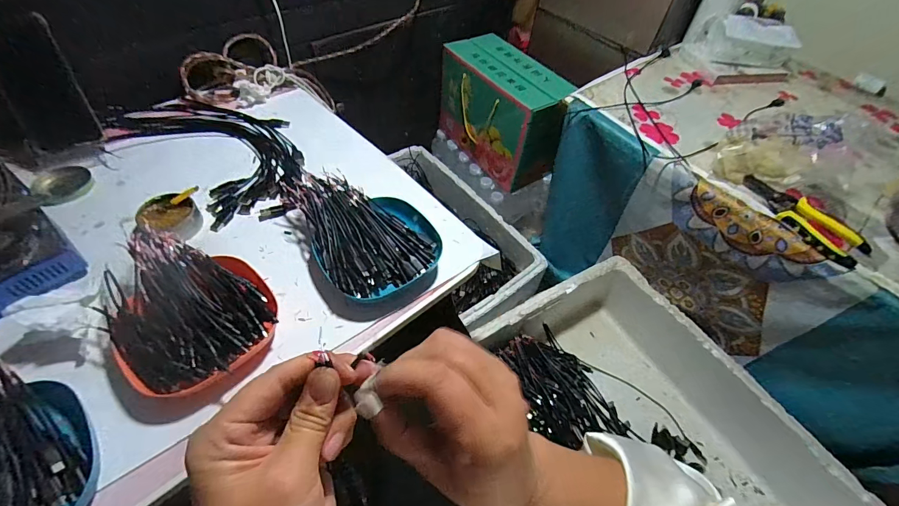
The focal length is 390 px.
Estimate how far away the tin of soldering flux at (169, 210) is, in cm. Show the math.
Edges: (134, 216), (202, 216)
Physical size ≈ 8.6 cm
Size in the image = 202 − 134 = 68 px
Depth = focal length × physical size ÷ size in the image = 390 × 8.6 ÷ 68 = 49.3 cm
